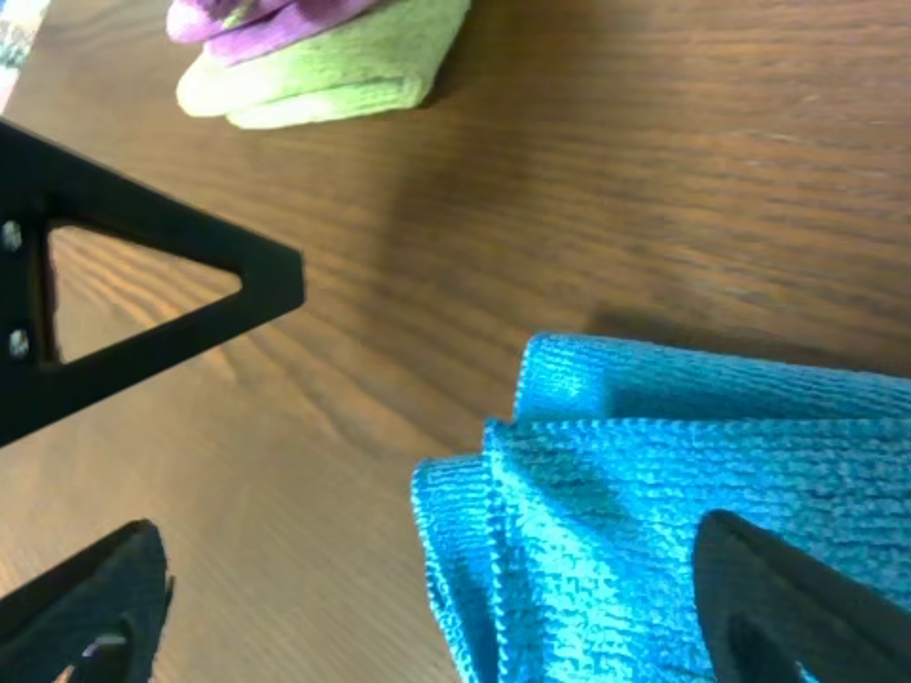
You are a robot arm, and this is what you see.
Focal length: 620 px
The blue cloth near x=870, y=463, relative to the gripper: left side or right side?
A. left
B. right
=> B.
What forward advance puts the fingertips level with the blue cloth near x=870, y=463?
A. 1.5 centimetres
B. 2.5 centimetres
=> B.
